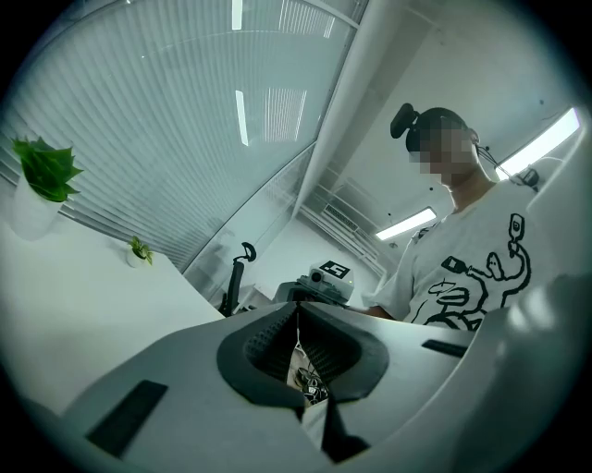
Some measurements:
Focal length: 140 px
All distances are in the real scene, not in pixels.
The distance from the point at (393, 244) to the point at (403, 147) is 2.43 meters.
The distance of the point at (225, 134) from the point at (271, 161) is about 0.51 meters.
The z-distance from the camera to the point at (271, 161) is 0.95 meters.
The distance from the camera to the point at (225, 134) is 0.47 meters.
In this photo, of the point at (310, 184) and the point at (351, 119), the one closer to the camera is the point at (351, 119).
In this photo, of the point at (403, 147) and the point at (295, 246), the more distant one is the point at (295, 246).
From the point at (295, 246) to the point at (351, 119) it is 2.91 meters.
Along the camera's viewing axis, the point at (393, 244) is 3.25 meters out.
